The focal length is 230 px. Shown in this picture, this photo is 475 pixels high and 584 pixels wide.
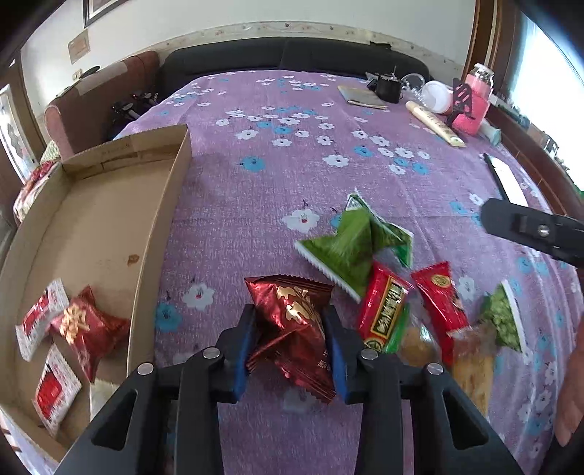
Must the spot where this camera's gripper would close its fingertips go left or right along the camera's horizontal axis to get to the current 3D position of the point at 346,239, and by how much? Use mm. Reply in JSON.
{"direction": "right", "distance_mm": 34}

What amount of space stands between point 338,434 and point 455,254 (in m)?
0.168

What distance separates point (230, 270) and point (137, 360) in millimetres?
83

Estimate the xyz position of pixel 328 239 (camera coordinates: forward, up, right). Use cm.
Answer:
(13.7, 0.8, 2.4)

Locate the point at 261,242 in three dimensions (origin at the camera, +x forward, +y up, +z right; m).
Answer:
(0.158, 0.007, -0.019)

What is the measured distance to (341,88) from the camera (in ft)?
1.240

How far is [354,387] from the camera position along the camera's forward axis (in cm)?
6.5

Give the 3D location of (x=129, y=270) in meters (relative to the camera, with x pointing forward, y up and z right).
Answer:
(0.135, -0.013, -0.118)

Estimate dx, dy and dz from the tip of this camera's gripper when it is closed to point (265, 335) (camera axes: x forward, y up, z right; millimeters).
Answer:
(-27, -5, -11)

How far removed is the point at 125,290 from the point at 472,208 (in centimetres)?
34.7

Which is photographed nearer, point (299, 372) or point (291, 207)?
point (299, 372)

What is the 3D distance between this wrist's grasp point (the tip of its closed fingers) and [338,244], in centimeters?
4.9

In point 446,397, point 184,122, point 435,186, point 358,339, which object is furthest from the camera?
point 184,122

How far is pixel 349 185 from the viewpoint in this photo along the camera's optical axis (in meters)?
0.197

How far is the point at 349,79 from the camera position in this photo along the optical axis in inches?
17.69

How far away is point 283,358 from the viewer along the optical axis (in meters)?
0.093

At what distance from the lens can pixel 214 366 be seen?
0.071m

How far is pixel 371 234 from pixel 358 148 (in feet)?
0.512

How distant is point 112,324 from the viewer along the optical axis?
0.095 meters

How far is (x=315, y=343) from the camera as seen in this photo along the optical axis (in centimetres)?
9.0

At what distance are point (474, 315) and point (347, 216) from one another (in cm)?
13.1

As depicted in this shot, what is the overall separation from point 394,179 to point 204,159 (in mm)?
202

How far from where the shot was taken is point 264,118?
0.886 ft

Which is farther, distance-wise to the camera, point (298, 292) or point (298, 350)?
point (298, 292)

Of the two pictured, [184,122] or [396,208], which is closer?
[396,208]

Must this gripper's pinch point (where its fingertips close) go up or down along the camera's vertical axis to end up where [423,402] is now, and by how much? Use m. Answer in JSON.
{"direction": "down", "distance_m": 0.017}

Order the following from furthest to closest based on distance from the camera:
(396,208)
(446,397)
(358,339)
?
1. (396,208)
2. (358,339)
3. (446,397)
